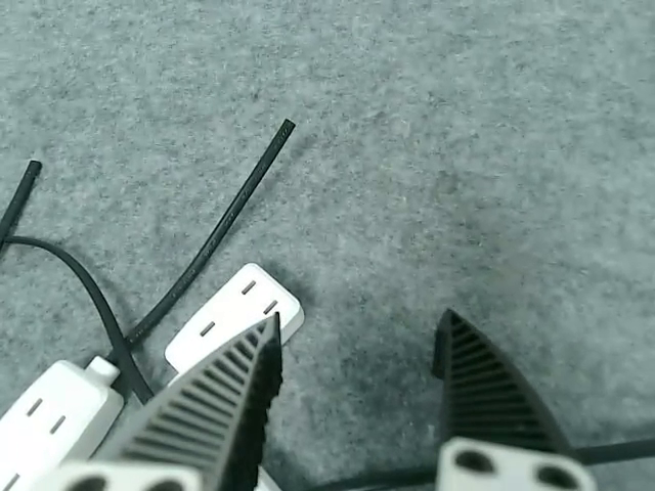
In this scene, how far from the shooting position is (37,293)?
0.207 metres

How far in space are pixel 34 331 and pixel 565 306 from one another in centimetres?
22.3

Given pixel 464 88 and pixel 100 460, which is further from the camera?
pixel 464 88

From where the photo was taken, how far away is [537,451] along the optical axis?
0.078 meters

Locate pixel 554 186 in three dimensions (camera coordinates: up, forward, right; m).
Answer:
(0.027, 0.210, 0.104)

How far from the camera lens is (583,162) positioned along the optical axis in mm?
215

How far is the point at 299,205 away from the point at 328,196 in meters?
0.014

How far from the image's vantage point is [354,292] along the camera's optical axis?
19.7 centimetres

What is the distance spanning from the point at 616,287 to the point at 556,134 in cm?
7.8

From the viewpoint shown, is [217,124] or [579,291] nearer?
[579,291]

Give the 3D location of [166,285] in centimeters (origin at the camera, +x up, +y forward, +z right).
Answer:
(-1.7, 20.4, -7.0)

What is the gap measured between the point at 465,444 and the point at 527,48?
23.4cm

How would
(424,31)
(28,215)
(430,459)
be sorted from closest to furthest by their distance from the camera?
1. (430,459)
2. (28,215)
3. (424,31)

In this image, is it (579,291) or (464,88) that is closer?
(579,291)

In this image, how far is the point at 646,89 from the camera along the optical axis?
230mm

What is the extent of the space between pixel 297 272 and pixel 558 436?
0.134 metres

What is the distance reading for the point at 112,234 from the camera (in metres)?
0.216

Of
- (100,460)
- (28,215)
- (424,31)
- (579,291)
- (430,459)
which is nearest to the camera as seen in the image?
(100,460)

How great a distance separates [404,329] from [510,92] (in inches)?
5.34

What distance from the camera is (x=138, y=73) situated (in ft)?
0.846

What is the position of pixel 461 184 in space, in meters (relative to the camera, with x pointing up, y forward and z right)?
(0.029, 0.214, 0.063)

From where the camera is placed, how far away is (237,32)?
0.871ft

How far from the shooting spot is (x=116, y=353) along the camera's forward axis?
0.185 m
